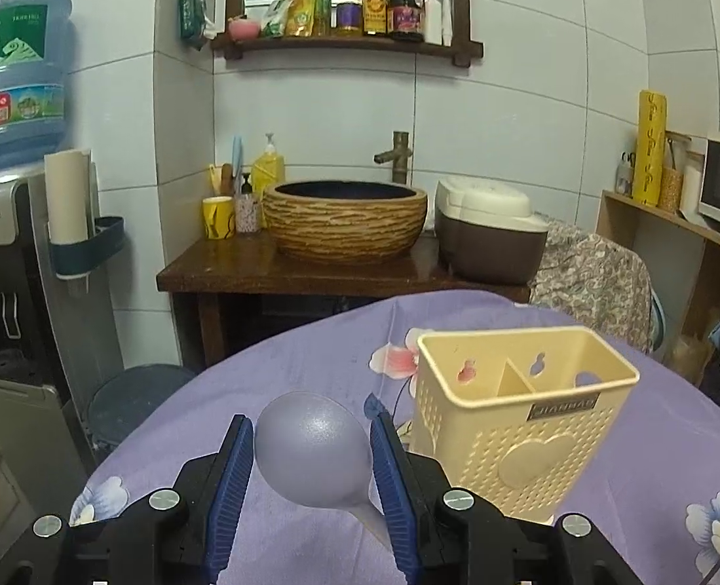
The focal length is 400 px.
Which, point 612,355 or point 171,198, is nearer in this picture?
point 612,355

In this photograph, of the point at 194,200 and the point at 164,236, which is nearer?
the point at 164,236

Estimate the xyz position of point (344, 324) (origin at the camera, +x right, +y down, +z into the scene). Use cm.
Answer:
(-2.2, 4.5, 56.8)

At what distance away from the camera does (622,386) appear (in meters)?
0.206

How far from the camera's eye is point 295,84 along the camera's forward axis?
104.7cm

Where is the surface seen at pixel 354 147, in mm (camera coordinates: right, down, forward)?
(-10, -425, 1129)

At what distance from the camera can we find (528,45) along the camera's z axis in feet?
3.319

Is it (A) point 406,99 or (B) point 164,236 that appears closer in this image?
(B) point 164,236

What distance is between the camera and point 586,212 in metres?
1.222

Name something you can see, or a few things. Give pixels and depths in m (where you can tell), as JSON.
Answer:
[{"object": "translucent plastic spoon", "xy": [314, 449], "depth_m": 0.116}, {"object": "woven basin", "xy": [344, 224], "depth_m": 0.777}, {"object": "water dispenser", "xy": [9, 275]}, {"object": "rice cooker", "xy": [492, 236], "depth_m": 0.734}, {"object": "purple floral table", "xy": [690, 472]}, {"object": "cream two-compartment utensil holder", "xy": [520, 440], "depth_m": 0.207}]

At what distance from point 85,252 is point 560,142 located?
133.0 cm

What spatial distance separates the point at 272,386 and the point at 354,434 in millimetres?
325

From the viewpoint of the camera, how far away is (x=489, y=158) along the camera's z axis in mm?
1154

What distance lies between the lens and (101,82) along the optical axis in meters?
0.652

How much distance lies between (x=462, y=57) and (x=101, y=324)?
1.196 m

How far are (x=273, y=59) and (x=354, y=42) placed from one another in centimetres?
24.5

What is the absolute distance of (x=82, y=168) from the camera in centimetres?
54.6

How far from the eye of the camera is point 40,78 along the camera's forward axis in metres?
0.500
